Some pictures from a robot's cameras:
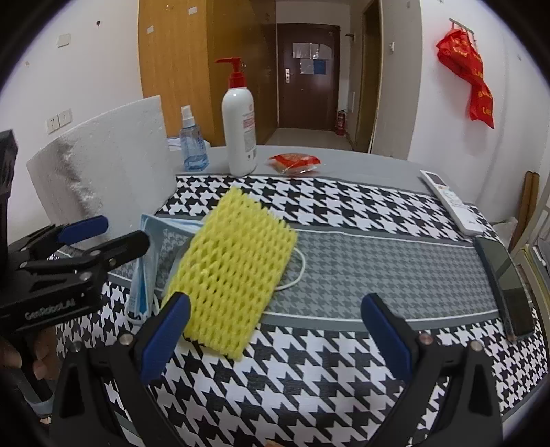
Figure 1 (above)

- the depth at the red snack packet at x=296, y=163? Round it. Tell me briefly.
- It's 32 cm away.
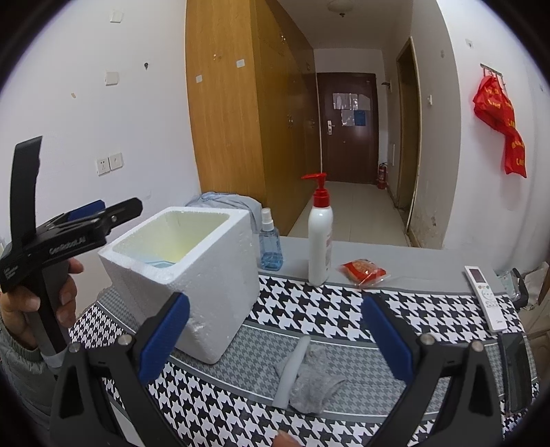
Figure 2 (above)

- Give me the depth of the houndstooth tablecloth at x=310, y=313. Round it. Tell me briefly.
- About 33 cm.
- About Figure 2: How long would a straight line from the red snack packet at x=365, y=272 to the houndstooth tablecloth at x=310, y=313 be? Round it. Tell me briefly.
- It comes to 13 cm.
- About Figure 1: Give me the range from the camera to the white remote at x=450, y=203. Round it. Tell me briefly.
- Its depth is about 25 cm.
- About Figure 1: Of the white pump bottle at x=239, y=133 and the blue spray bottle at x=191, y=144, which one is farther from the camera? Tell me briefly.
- The blue spray bottle.
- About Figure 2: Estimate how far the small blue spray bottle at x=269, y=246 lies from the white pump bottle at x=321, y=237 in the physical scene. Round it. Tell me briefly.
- That's roughly 12 cm.
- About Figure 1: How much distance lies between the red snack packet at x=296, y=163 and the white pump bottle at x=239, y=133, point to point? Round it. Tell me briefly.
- My estimate is 10 cm.
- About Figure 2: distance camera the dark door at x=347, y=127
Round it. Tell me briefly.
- That's 316 cm.
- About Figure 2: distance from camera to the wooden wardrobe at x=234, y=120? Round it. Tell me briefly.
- I'd estimate 129 cm.
